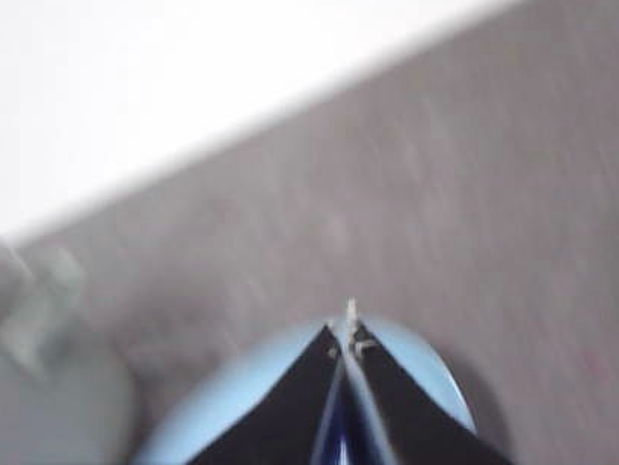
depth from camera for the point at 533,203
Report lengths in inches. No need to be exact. 17 inches.
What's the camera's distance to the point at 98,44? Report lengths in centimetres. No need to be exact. It's 83 centimetres away.
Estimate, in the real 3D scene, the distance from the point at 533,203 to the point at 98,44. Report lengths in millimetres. Straight line: 603 millimetres.
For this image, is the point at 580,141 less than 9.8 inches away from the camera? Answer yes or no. No.
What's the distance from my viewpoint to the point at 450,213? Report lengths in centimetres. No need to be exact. Estimated at 47 centimetres.
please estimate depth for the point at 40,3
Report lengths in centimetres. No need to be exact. It's about 81 centimetres away.
